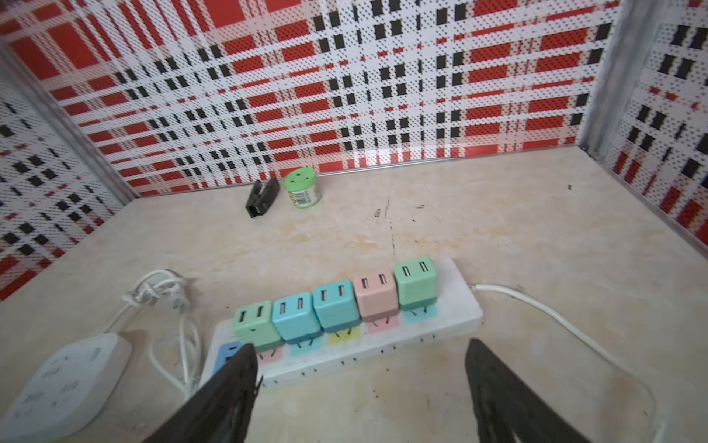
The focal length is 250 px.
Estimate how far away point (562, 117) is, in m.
0.493
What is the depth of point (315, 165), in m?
0.658
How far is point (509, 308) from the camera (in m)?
0.275
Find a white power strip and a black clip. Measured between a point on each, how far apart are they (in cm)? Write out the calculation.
White power strip: at (65, 394), depth ≈ 27.5 cm
Black clip: at (261, 197), depth ≈ 52.0 cm
Offset across the image ≈ 25.4 cm
Depth offset = 52.0 - 27.5 = 24.5 cm
Total distance = sqrt(offset across the image^2 + depth offset^2) = sqrt(25.4^2 + 24.5^2) = 35.3 cm
